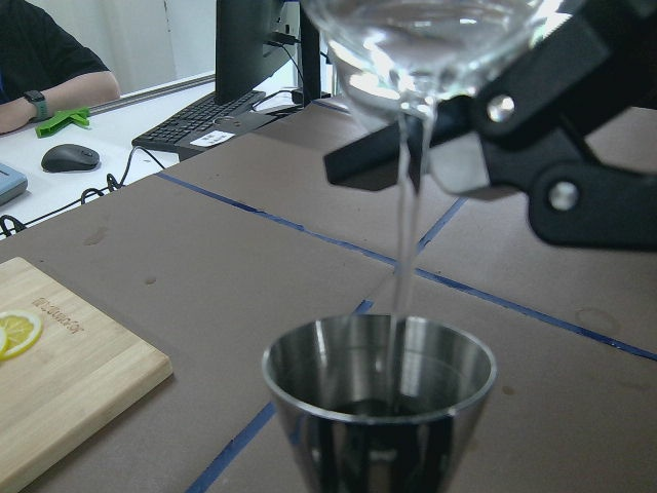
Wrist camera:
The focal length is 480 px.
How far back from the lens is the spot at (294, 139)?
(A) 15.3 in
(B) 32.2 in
B
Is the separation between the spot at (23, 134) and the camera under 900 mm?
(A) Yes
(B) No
B
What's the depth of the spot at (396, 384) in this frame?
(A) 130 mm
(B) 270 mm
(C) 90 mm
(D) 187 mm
A
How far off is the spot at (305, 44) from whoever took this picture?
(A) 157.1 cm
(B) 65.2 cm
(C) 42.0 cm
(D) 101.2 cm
D
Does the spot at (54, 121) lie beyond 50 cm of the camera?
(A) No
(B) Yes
B
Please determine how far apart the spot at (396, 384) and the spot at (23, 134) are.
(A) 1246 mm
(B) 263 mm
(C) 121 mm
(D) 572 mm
A
